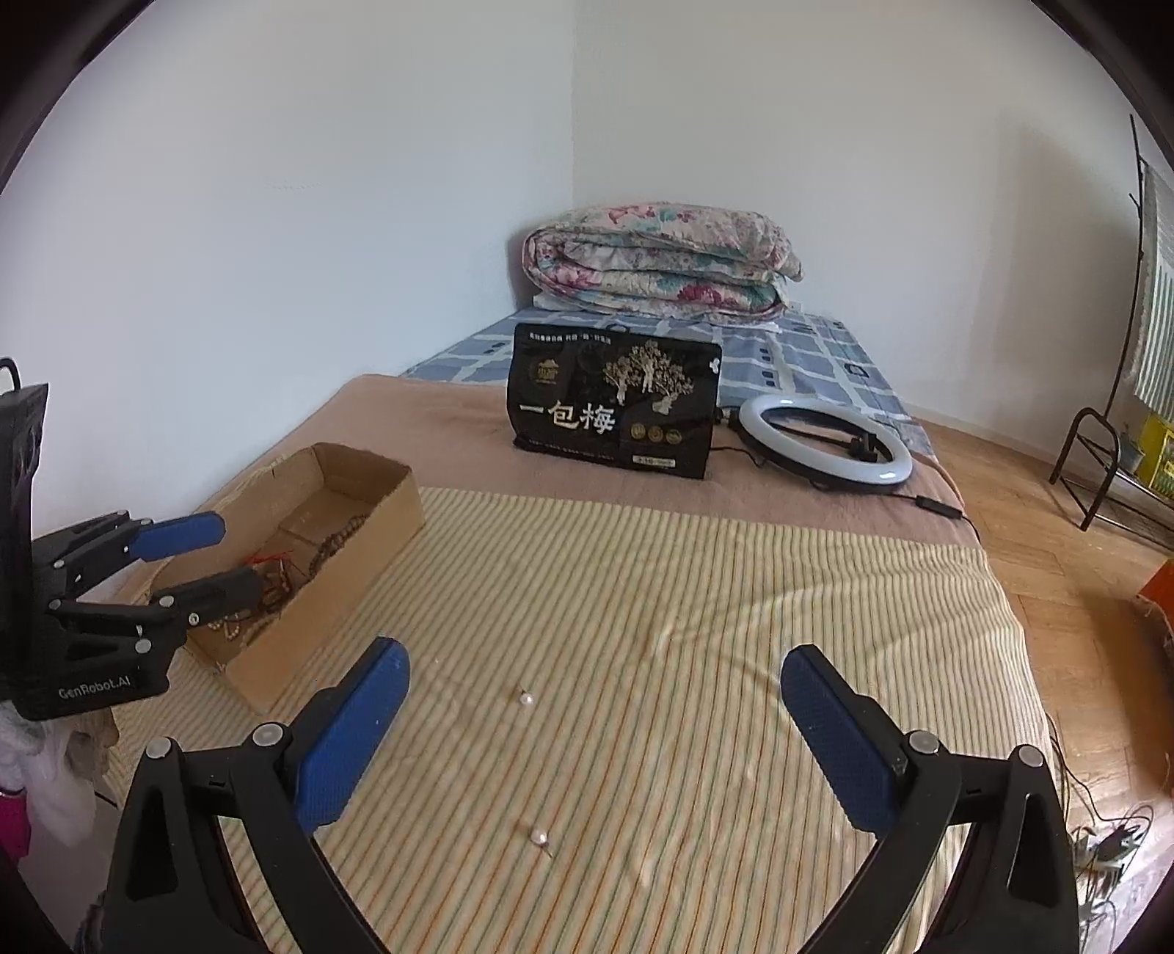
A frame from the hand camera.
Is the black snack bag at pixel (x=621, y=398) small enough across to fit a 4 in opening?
no

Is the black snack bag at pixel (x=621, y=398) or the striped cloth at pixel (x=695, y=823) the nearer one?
the striped cloth

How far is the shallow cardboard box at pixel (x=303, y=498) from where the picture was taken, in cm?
43.3 cm

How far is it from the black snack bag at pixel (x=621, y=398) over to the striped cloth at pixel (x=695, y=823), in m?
0.402 m

